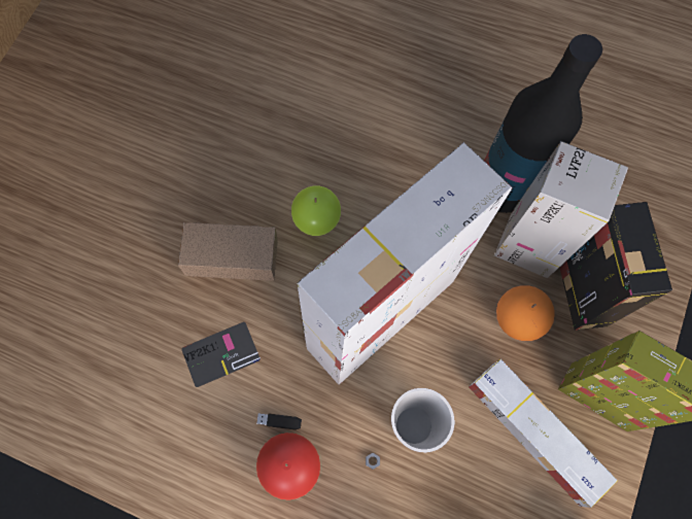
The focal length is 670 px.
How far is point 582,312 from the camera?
0.817m

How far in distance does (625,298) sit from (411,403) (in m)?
0.259

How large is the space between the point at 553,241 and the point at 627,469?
281mm

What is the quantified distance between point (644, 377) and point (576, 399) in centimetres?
17.8

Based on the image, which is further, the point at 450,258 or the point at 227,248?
the point at 227,248

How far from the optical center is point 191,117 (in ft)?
3.046

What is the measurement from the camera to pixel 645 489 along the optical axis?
1.578m

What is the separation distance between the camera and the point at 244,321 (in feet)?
2.752

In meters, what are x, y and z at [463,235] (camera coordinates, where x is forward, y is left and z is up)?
(0.597, -0.104, 0.021)

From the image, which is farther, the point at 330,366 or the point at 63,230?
the point at 63,230

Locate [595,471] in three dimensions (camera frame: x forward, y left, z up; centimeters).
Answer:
(75.9, -27.6, -23.5)

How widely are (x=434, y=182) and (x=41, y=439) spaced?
56.0 cm

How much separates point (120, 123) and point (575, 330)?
66.4 centimetres

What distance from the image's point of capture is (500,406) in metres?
0.778

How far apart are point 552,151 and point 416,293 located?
221 mm

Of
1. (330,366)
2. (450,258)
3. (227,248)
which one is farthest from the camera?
(227,248)

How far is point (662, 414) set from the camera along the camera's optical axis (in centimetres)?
69.8

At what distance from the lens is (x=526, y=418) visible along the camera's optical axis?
77.4 centimetres

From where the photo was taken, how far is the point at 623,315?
79.1 cm

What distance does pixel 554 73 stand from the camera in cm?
66.1

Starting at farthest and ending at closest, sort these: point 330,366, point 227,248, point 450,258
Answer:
point 227,248 → point 330,366 → point 450,258

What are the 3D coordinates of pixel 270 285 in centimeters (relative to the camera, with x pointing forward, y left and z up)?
(85.5, 9.7, -3.4)
